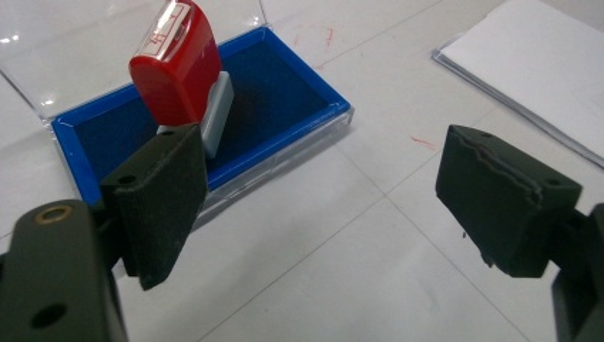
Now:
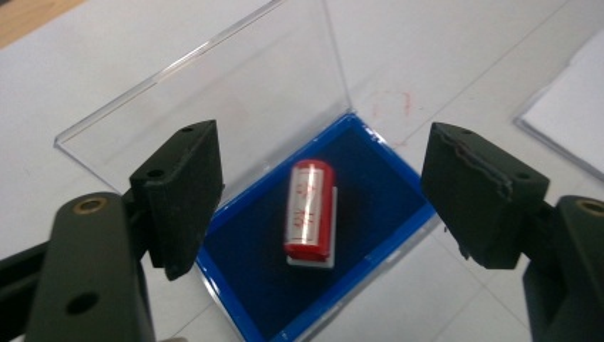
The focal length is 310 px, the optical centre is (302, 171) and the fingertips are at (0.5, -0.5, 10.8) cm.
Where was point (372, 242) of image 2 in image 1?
[263, 136]
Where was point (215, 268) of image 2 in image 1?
[79, 147]
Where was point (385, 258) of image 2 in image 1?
[275, 153]
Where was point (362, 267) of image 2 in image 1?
[246, 157]
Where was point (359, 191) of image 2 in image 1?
[259, 92]
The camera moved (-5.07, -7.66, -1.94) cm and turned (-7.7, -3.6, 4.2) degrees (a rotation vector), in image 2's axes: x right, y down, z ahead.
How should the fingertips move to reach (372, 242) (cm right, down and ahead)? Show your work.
Match in image 1: (263, 136)
Lens distortion: small
Corrected for the turn = (263, 136) rotated by (7.7, 3.6, -4.2) degrees = (278, 96)
Parallax in y = 96 − 242 = -146 px
Pixels from centre = 96 − 171 = -75 px
Depth = (focal length × move down − pixels from centre × move ahead) ÷ parallax = (310 × (-7.66) − (-75) × (-1.94)) ÷ (-146) = (-2374.6 − 145.5) ÷ (-146) = -2520.1 ÷ (-146) = 17.3 cm
Right of the camera = (x − centre x) × depth ÷ focal length = (372 − 302) × 17.3 ÷ 310 = 3.9 cm
Down from the camera = (y − centre y) × depth ÷ focal length = (242 − 171) × 17.3 ÷ 310 = 4.0 cm
From the fingertips = (right, down, depth) − fingertips = (3.9, 4.0, 17.3) − (0.5, -0.5, 10.8) = (3.4, 4.5, 6.5) cm
Would the fingertips close on that exact spot? no
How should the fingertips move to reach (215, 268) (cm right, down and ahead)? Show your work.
Match in image 1: (79, 147)
Lens distortion: small
Corrected for the turn = (79, 147) rotated by (7.7, 3.6, -4.2) degrees = (102, 122)
Parallax in y = 122 − 268 = -146 px
Pixels from centre = 122 − 171 = -49 px
Depth = (focal length × move down − pixels from centre × move ahead) ÷ parallax = (310 × (-7.66) − (-49) × (-1.94)) ÷ (-146) = (-2374.6 − 95.06) ÷ (-146) = -2469.66 ÷ (-146) = 16.9 cm
Right of the camera = (x − centre x) × depth ÷ focal length = (215 − 302) × 16.9 ÷ 310 = -4.7 cm
Down from the camera = (y − centre y) × depth ÷ focal length = (268 − 171) × 16.9 ÷ 310 = 5.3 cm
From the fingertips = (right, down, depth) − fingertips = (-4.7, 5.3, 16.9) − (0.5, -0.5, 10.8) = (-5.2, 5.8, 6.1) cm
Would the fingertips close on that exact spot? no
